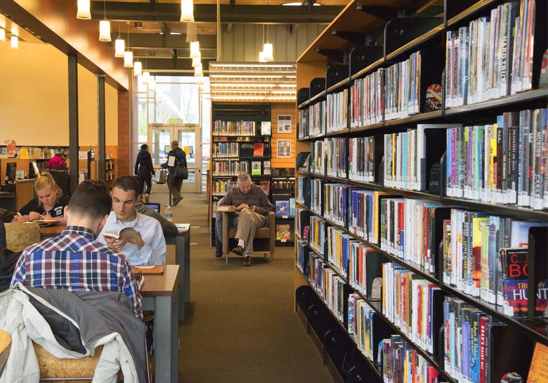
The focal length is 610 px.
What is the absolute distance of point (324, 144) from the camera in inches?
195

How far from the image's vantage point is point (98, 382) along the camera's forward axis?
230 cm

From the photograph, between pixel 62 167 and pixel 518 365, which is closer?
pixel 518 365

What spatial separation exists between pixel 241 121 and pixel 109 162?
8849 mm

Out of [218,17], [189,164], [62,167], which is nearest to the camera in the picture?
[218,17]

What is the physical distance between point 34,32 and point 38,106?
8.55 metres

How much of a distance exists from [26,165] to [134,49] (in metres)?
4.92

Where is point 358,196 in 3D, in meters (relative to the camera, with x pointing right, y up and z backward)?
(0.52, -0.03, -3.81)

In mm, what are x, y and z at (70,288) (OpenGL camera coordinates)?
(-853, -406, -2566)

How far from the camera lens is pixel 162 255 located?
14.4 ft

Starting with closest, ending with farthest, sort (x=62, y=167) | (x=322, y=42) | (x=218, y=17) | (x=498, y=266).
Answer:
1. (x=498, y=266)
2. (x=322, y=42)
3. (x=218, y=17)
4. (x=62, y=167)

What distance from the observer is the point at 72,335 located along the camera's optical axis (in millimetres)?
2314

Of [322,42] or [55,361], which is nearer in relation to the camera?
[55,361]

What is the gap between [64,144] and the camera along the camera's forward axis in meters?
17.8

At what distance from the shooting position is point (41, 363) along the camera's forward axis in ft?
7.79

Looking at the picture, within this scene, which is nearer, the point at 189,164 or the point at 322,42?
the point at 322,42

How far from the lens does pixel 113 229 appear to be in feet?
14.0

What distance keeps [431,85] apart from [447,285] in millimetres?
913

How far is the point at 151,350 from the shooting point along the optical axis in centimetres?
329

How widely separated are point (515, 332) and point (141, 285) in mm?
1858

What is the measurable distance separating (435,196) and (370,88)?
123cm

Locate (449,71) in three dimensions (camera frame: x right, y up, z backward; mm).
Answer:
(682, 467, -2385)

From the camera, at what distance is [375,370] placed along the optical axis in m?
3.43
